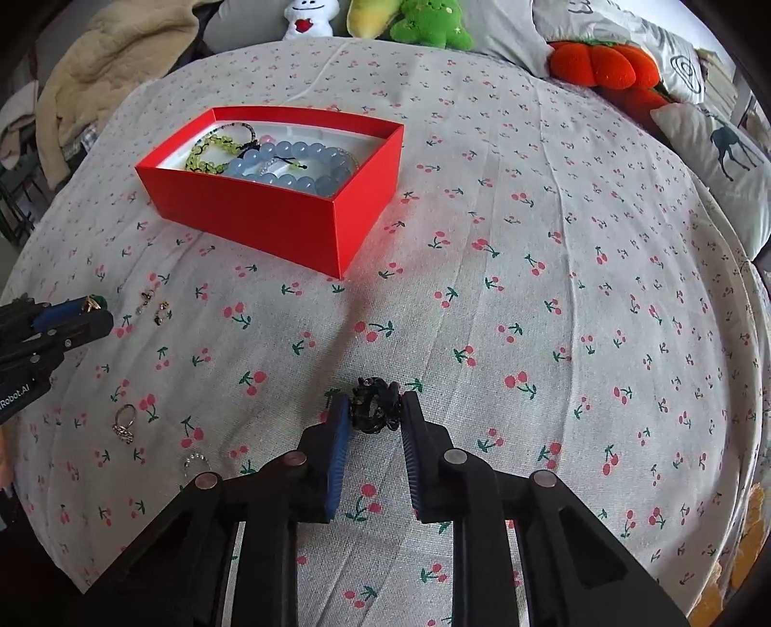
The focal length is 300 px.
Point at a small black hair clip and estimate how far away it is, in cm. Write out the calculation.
Location: (373, 412)
Edge pixels: (375, 376), (375, 433)
Size in the image = 433 - 376 = 57 px
True size ≈ 2.5 cm
Depth = focal length * true size / size in the image = 300 * 2.5 / 57 = 13.2 cm
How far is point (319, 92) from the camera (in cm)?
28.0
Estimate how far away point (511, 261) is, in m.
0.168
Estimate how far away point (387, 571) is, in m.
0.090
